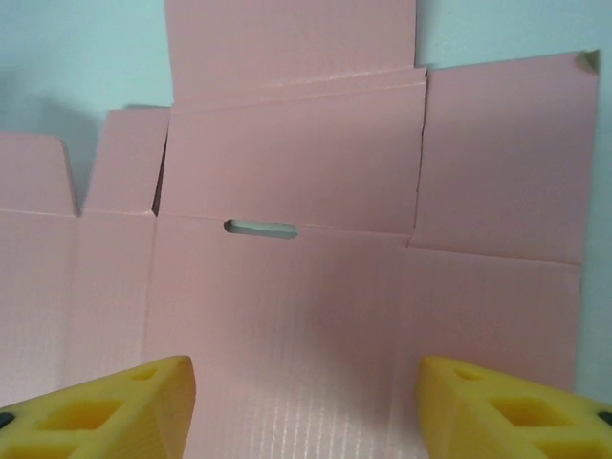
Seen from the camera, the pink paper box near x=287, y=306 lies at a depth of 110 mm.
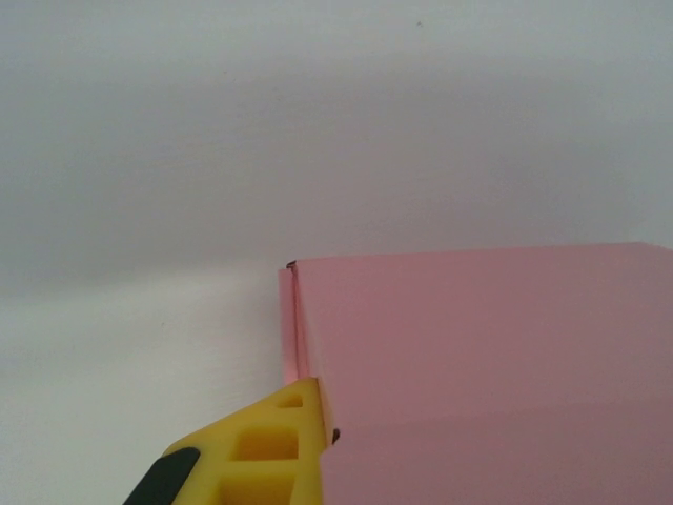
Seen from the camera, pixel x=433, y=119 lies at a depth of 209 mm.
